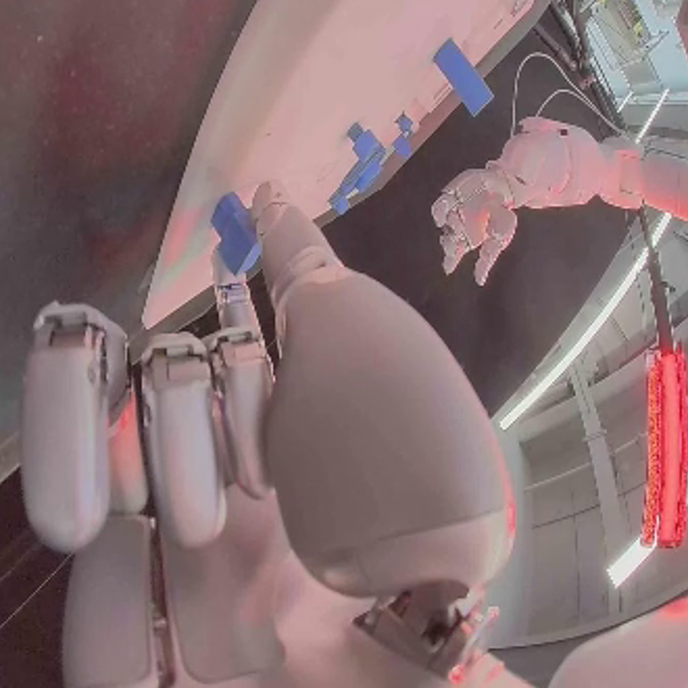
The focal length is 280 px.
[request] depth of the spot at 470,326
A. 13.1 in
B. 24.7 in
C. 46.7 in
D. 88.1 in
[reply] C
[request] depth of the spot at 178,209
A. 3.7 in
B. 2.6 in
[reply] A
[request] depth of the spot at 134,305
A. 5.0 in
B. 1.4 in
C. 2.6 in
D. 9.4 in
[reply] A
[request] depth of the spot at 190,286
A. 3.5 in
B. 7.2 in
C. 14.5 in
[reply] B
